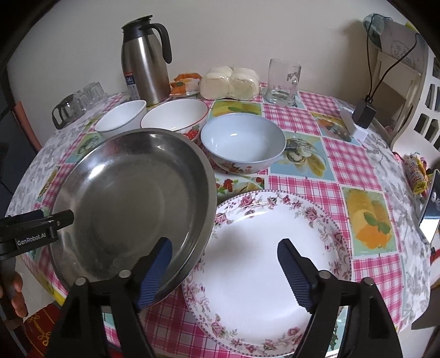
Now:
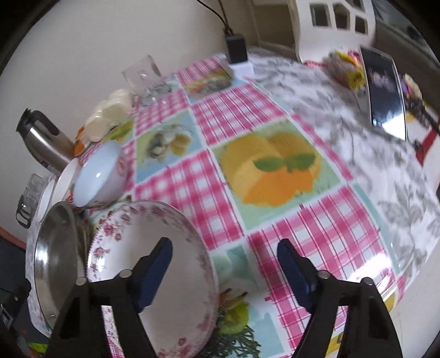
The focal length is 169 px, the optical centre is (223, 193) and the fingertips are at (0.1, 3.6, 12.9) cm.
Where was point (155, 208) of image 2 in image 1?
[311, 210]
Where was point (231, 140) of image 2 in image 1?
[353, 188]
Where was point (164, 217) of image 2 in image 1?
[313, 221]
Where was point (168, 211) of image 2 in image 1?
[323, 218]
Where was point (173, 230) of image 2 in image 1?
[316, 234]
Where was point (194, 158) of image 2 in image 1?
[328, 185]
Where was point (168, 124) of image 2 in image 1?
[303, 139]
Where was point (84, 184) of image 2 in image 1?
[215, 135]
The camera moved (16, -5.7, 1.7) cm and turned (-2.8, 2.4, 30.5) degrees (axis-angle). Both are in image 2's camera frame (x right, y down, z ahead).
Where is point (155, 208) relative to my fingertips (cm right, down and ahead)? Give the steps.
Same point in image 1: (311, 210)
Lens distortion: too large to triangulate
Depth by eye: about 16.4 cm
Right of the camera: about -7.0 cm
Down from the camera: about 1.5 cm
Offset = (right, down, depth) - fingertips = (-7.0, 1.5, 16.4) - (0.1, 3.6, 12.9) = (-7.1, -2.1, 3.5) cm
Between the fingers? no
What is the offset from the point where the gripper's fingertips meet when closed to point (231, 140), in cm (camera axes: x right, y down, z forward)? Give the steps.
Same point in image 1: (353, 188)
Lens distortion: too large to triangulate
Depth by eye: about 20.9 cm
Right of the camera: about 1.0 cm
Down from the camera: about -6.9 cm
Offset = (right, down, depth) - fingertips = (1.0, -6.9, 20.9) - (0.1, 3.6, 12.9) = (0.9, -10.5, 8.0) cm
Between the fingers? no
